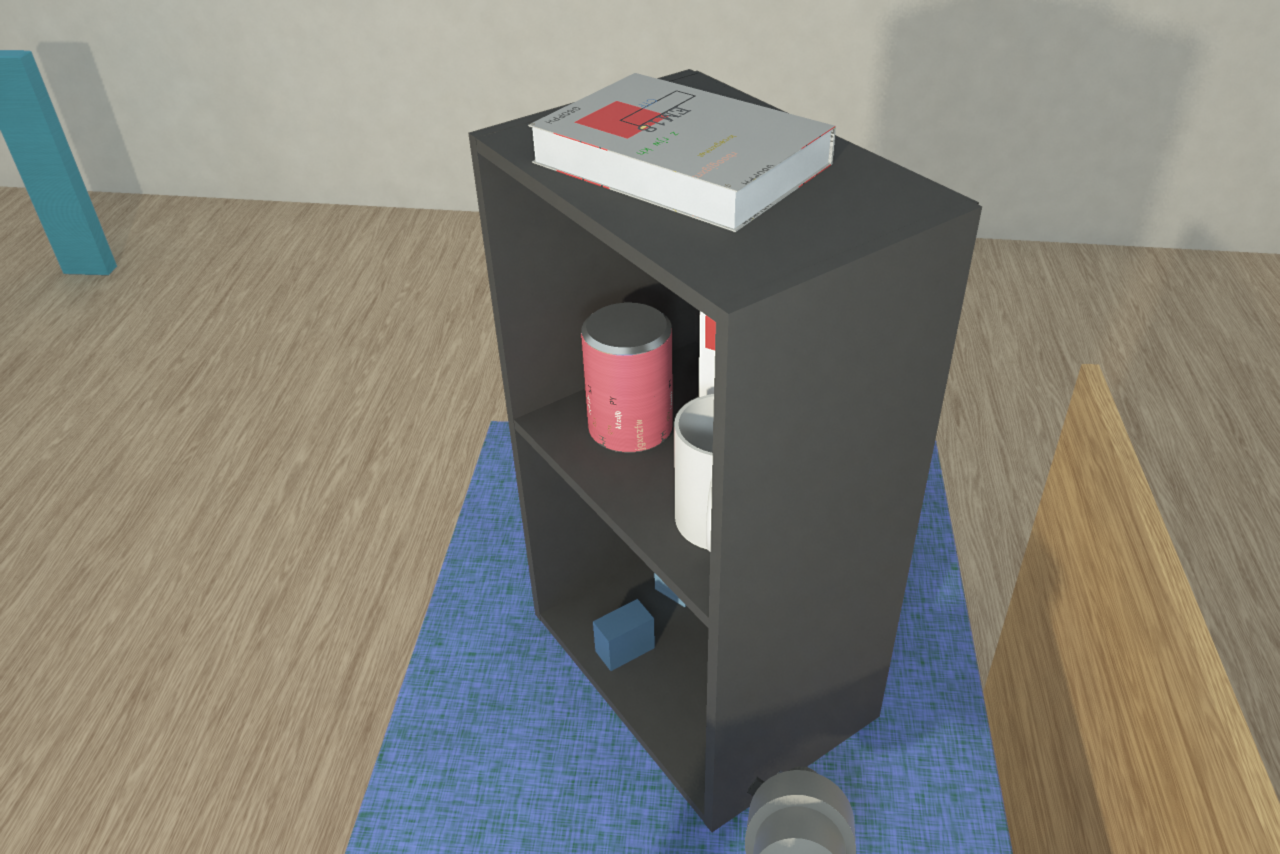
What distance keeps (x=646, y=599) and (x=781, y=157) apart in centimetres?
58.0

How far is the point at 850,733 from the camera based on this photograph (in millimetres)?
976

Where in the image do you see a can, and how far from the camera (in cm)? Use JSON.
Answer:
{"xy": [628, 376], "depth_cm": 82.8}

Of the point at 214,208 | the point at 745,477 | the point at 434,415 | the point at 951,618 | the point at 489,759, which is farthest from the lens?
the point at 214,208

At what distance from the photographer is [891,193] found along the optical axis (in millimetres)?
672

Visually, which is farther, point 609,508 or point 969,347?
point 969,347

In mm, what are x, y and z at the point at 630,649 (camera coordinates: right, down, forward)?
(-10, 223, 1032)

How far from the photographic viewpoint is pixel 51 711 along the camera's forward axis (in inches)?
76.97

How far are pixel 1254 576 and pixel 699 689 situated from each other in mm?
1653

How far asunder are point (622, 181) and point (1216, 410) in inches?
93.28

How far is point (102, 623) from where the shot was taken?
212.0 cm

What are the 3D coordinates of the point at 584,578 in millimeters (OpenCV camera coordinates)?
(-60, 163, 1106)

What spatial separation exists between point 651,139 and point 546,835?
604 millimetres

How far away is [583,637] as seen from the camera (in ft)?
3.502

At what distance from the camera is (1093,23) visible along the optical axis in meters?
2.802

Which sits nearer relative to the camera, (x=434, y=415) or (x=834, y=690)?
(x=834, y=690)

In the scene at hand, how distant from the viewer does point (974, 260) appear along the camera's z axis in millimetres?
3144

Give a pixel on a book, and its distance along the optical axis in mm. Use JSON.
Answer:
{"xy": [684, 148], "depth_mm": 668}

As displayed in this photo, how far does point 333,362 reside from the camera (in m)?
2.818
